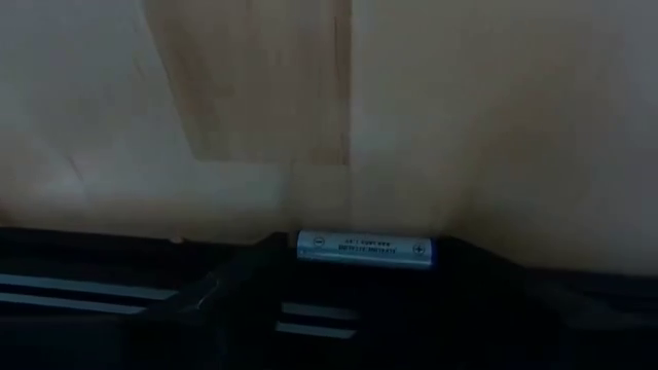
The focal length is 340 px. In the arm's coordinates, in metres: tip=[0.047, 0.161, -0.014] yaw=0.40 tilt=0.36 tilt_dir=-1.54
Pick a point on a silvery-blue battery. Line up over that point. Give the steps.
Silvery-blue battery: at (365, 247)
Spot straight below the gripper: (364, 244)
Error right in the image ≈ 0.000 m
Error up in the image ≈ 0.012 m
Image right, in the arm's axes = (cos(yaw), sin(yaw)) = (cos(0.40), sin(0.40)) = (0.921, 0.389)
Image up, in the arm's axes = (-sin(yaw), cos(yaw)) = (-0.389, 0.921)
Move = error right × image right + error up × image up = 0.000 × (0.921, 0.389) + 0.012 × (-0.389, 0.921) = (-0.005, 0.011) m
Target = tip + move = (0.047, 0.161) + (-0.005, 0.011) = (0.042, 0.172) m
Length of the move = √((-0.005)² + 0.011²) = 0.012 m
Lined up to begin with (within 0.02 m)? 0.012 < 0.02, so yes
